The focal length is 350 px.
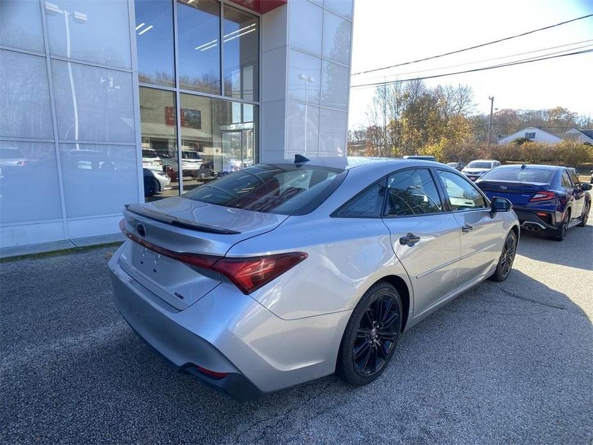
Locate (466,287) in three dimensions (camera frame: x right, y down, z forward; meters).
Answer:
(1.78, 0.68, 3.65)

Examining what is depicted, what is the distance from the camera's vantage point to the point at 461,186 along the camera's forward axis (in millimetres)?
3791

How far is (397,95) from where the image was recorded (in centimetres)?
3531

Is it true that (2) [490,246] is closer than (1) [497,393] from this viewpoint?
No

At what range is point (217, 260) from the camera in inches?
70.6

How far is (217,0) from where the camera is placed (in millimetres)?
8945

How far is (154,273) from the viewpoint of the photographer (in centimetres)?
214

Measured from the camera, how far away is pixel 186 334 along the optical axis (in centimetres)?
183

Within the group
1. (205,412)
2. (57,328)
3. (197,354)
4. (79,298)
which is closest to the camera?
(197,354)

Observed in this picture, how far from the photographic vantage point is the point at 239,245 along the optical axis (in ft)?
5.93

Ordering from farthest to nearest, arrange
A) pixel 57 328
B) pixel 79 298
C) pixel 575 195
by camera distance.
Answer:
pixel 575 195, pixel 79 298, pixel 57 328

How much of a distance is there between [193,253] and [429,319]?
2702 millimetres

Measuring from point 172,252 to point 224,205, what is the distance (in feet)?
2.06

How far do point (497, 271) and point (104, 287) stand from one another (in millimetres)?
4863

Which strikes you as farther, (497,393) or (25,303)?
(25,303)

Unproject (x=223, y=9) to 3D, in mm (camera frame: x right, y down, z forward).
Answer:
(-1922, -5605, 9164)

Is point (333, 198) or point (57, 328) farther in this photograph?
point (57, 328)

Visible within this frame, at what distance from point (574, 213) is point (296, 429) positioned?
836 cm

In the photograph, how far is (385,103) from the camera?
119 feet

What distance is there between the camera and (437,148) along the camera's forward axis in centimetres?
3453

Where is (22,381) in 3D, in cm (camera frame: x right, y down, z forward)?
(-192, 111, 245)

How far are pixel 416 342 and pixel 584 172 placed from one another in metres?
45.2

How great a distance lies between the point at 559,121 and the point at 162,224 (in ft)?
273
